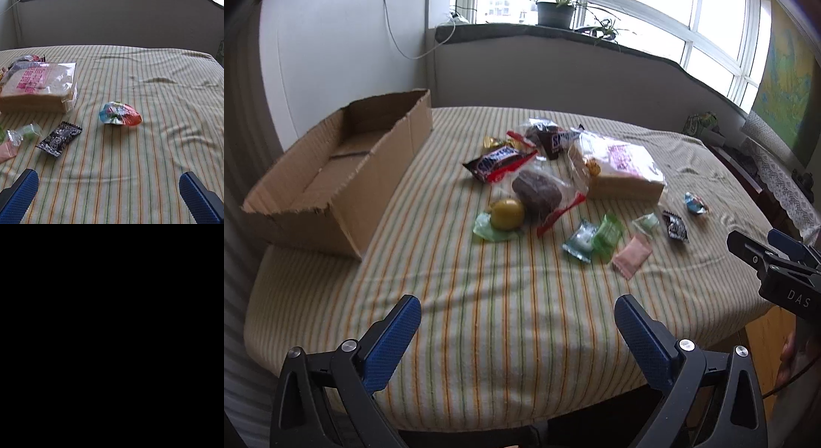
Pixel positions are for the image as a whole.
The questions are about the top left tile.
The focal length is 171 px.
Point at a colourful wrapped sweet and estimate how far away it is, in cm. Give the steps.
Position in the image: (119, 114)
Edge pixels: (99, 111), (141, 116)
Apparent span = sqrt((141 - 99)**2 + (116 - 111)**2) = 42 px
Physical span ~ 4.8 cm
Depth = focal length * physical span / apparent span = 171 * 4.8 / 42 = 19.5 cm
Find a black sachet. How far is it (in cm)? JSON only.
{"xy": [59, 139], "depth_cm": 17.0}
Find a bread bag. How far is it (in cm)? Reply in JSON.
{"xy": [40, 86], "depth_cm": 20.0}
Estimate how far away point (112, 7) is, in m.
0.63
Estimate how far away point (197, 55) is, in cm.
38.0
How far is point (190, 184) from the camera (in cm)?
8.8
